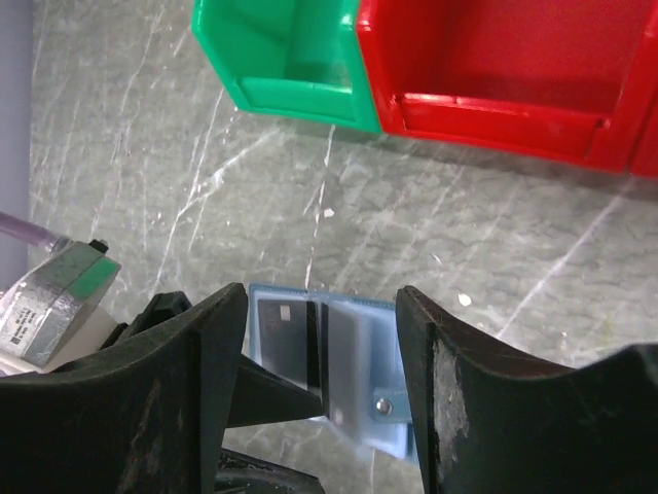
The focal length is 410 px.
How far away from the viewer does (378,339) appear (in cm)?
26.7

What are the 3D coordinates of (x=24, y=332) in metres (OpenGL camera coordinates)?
(-0.125, -0.036, -0.160)

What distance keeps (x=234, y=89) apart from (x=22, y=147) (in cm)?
47.7

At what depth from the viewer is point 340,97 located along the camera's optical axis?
0.764 feet

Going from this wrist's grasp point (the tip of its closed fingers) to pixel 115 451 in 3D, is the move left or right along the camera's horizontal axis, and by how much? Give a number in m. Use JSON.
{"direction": "left", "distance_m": 0.030}

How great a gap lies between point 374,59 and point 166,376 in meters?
0.171

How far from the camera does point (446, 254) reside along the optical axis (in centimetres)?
24.9

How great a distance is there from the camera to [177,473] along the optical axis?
3.10 inches

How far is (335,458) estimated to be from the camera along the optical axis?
12.03 inches

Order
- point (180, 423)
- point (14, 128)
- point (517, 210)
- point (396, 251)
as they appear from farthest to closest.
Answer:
1. point (14, 128)
2. point (396, 251)
3. point (517, 210)
4. point (180, 423)

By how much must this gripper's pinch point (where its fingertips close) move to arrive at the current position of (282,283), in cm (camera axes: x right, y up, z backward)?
(-4.0, -1.5, -17.4)

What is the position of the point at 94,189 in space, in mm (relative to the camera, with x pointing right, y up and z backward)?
(-287, 64, -474)

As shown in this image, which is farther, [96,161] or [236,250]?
[96,161]

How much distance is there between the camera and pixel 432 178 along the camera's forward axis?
251 millimetres

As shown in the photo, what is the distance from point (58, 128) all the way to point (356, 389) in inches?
19.92

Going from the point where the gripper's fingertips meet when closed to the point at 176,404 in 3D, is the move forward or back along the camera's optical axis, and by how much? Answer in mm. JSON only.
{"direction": "back", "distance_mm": 72}

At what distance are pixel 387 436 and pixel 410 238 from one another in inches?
5.29

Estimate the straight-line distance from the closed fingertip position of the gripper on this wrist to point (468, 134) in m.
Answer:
0.114

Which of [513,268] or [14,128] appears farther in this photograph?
[14,128]

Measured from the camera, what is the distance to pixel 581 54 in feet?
0.664

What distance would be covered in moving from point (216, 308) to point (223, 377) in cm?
2.1

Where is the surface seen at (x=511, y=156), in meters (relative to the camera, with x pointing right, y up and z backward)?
(0.098, 0.049, -0.226)

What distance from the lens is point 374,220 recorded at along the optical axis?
275mm

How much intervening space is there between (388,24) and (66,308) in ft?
0.616

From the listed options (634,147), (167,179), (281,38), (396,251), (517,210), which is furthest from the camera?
(167,179)

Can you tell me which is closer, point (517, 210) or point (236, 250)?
point (517, 210)

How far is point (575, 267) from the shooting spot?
0.696 ft
